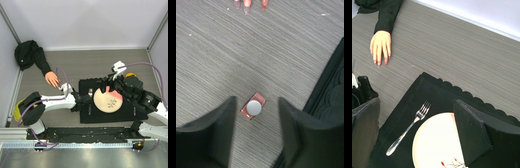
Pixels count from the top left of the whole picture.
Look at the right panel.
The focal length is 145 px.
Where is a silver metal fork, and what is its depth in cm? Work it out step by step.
Location: (408, 126)
Opposite edges: (387, 155), (429, 103)
Apparent span = sqrt((429 - 387)^2 + (155 - 103)^2) = 67 px
Physical span: about 19.9 cm
Depth = focal length * physical span / apparent span = 145 * 19.9 / 67 = 43.1 cm
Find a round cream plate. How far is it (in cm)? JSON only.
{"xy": [436, 152], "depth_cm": 39.9}
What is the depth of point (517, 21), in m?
0.557
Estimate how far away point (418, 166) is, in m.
0.383
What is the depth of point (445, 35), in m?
0.614
